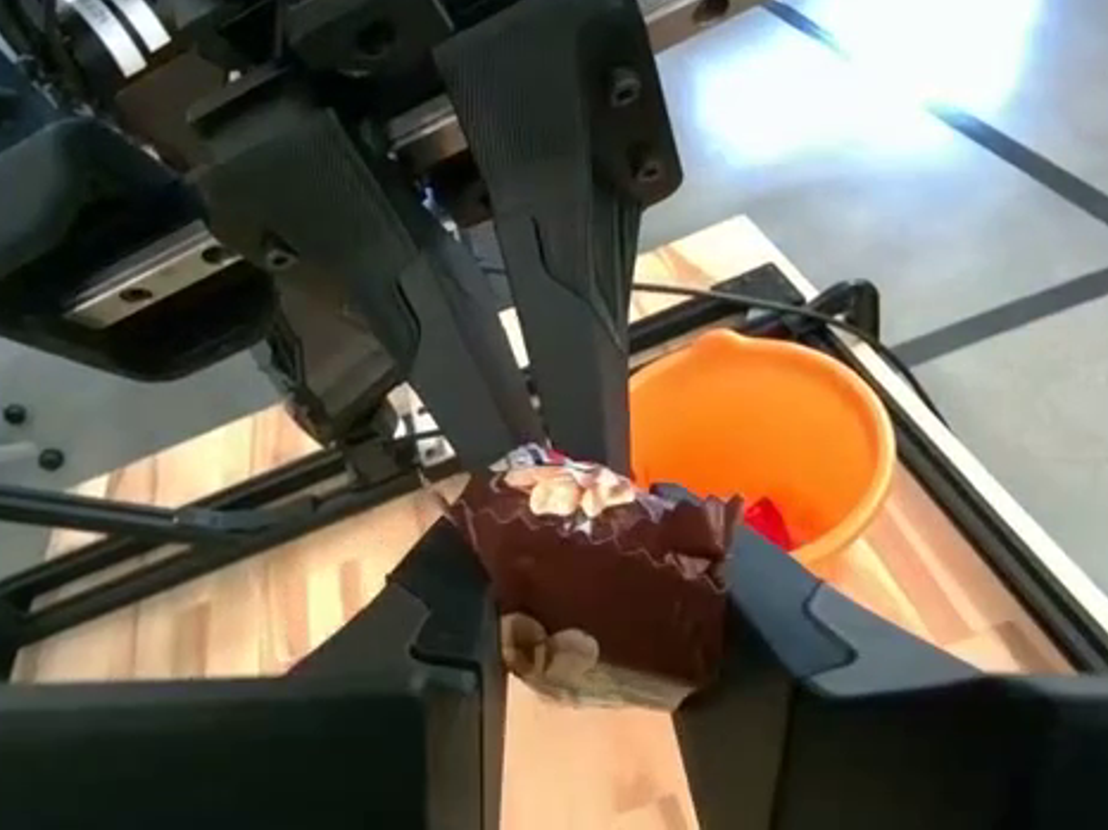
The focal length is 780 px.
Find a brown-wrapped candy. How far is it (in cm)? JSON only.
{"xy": [600, 555], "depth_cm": 8.1}
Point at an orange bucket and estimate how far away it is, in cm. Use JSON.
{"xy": [759, 422], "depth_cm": 50.0}
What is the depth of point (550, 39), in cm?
11.0
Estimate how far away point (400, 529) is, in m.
0.640
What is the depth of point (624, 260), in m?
0.138
